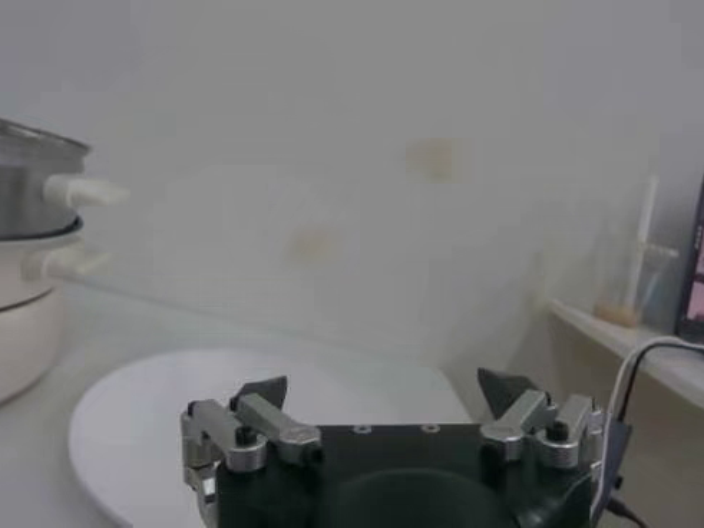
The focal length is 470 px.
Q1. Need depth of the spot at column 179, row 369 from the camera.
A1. 19.7 inches.

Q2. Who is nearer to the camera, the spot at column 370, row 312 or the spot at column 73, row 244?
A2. The spot at column 73, row 244.

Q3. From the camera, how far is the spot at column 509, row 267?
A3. 29.8 inches.

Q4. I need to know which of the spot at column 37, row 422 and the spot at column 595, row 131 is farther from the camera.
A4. The spot at column 595, row 131.

